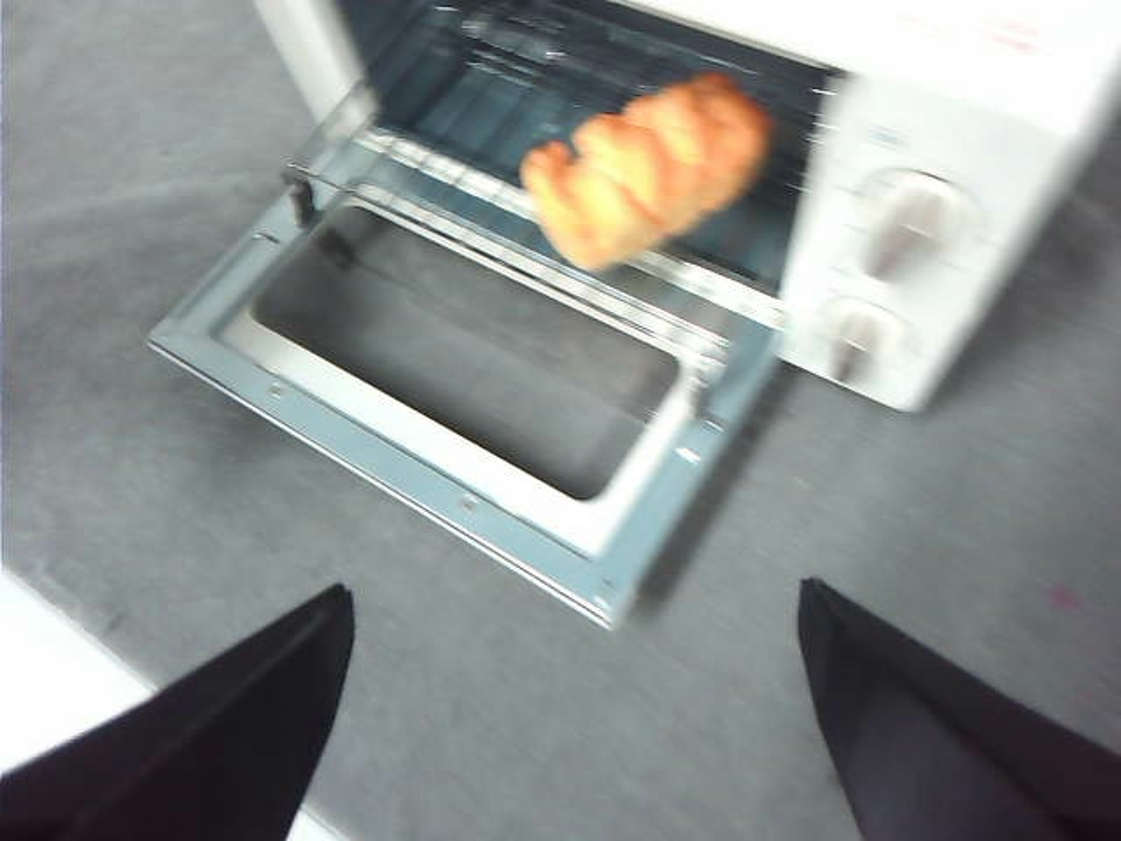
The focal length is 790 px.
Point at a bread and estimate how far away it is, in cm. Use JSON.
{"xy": [648, 162], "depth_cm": 33.8}
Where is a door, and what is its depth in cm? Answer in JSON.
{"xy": [405, 459], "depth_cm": 39.2}
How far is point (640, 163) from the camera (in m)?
0.338
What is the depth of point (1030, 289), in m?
0.422
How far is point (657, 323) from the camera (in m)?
0.399
